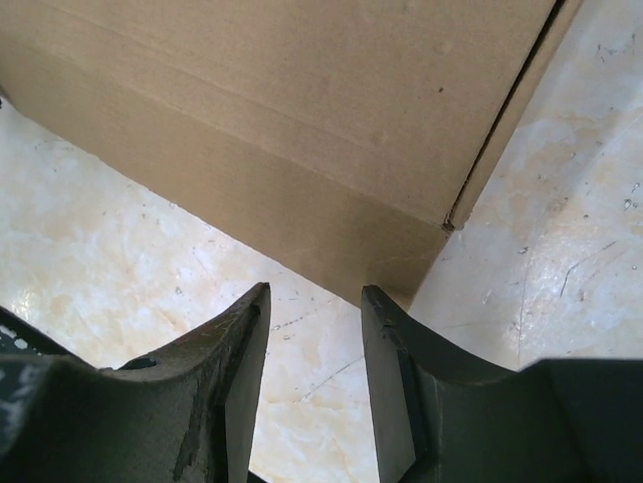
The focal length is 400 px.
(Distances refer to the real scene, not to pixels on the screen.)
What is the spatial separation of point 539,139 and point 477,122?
0.066 meters

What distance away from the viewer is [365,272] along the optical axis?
0.159 metres

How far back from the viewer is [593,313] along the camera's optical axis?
0.551 feet

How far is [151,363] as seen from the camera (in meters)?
0.077

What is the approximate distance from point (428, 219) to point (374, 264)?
1.21 inches

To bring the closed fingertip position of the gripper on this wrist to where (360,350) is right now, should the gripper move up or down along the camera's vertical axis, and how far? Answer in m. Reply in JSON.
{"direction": "down", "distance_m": 0.035}

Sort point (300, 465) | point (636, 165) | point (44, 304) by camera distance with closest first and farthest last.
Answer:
point (636, 165), point (300, 465), point (44, 304)

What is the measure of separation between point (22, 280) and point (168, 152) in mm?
195

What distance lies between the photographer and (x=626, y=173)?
0.516ft

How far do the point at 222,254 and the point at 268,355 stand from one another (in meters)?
0.063

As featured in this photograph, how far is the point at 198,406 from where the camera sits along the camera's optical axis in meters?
0.063

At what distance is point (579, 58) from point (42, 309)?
0.349m

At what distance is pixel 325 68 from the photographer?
0.128 meters

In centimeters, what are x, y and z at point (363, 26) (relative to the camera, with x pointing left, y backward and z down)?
(-1.3, -12.1, -6.7)

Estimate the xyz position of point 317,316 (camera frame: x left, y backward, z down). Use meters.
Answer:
(0.002, -0.210, 0.038)

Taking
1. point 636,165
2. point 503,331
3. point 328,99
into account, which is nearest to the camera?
point 328,99

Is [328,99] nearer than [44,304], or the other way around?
[328,99]

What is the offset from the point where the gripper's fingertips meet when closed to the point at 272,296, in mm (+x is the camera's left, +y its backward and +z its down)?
(23, -68, 8)

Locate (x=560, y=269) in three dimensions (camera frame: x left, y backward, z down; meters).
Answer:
(-0.104, -0.170, 0.011)

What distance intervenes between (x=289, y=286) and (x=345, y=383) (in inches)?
2.36

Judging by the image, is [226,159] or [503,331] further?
[503,331]

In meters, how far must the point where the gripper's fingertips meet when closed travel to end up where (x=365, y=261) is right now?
0.026

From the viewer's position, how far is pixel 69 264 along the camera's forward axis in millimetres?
264

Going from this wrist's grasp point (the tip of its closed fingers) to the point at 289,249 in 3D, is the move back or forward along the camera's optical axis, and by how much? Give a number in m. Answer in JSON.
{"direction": "forward", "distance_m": 0.024}

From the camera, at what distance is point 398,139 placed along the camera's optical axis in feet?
0.416

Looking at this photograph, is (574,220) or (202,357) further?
(574,220)

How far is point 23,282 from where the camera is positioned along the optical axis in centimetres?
28.2
